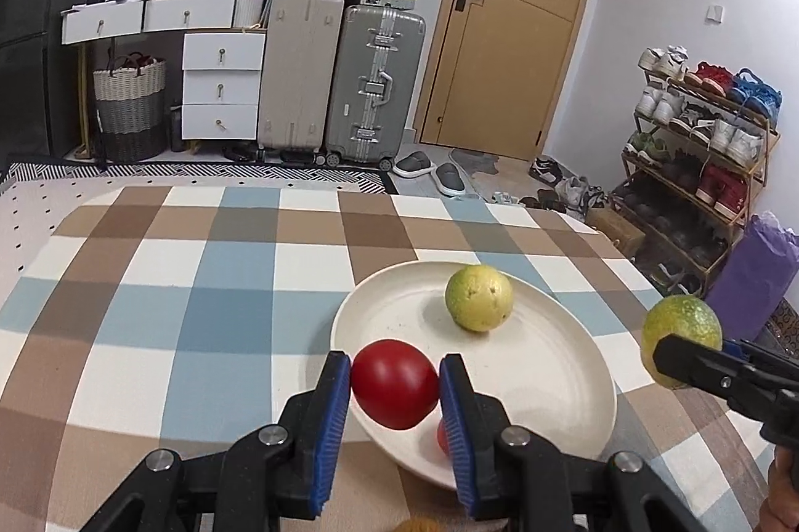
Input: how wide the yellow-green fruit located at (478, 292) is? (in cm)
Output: 5.4 centimeters
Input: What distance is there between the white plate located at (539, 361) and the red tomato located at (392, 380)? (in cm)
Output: 22.3 centimeters
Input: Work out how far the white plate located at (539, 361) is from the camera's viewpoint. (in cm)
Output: 29.1 centimeters
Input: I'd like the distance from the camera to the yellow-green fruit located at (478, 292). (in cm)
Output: 28.1 centimeters
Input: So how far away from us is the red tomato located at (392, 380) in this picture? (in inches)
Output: 4.3 inches
